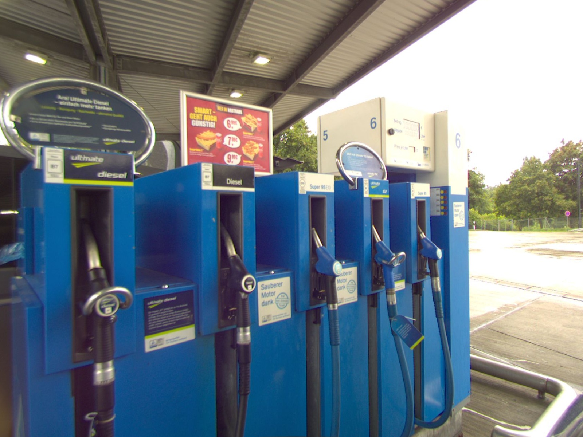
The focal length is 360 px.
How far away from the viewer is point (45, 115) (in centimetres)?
1365

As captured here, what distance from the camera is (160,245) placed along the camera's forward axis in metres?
2.40

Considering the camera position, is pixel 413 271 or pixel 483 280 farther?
pixel 413 271

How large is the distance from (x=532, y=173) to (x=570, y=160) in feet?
17.6

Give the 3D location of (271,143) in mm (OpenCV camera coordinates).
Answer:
(-92, -343, 1713)

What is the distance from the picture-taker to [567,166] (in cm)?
4821

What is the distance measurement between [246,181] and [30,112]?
14679 millimetres

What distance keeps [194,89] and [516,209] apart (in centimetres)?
5918

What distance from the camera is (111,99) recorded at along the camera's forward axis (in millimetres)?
1026

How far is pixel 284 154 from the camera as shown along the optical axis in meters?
1.64

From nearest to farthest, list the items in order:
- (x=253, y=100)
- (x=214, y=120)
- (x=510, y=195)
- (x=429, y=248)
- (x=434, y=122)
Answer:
1. (x=253, y=100)
2. (x=214, y=120)
3. (x=434, y=122)
4. (x=429, y=248)
5. (x=510, y=195)

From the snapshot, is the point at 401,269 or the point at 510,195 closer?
the point at 401,269

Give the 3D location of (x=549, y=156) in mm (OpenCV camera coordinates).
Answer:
(37594, -8686, 51535)

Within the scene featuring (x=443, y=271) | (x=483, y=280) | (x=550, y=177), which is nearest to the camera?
(x=483, y=280)

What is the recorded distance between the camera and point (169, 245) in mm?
2443

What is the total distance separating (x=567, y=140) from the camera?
51.5m

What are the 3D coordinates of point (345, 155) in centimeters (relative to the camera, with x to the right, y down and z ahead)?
(28, -31, 183)

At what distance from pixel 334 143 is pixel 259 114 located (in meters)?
0.78

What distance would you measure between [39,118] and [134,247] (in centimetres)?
1439

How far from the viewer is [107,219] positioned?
4.52 feet

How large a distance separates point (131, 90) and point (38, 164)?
1235 millimetres

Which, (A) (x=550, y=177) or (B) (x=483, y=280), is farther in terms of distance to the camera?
(A) (x=550, y=177)

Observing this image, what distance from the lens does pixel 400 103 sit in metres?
1.71
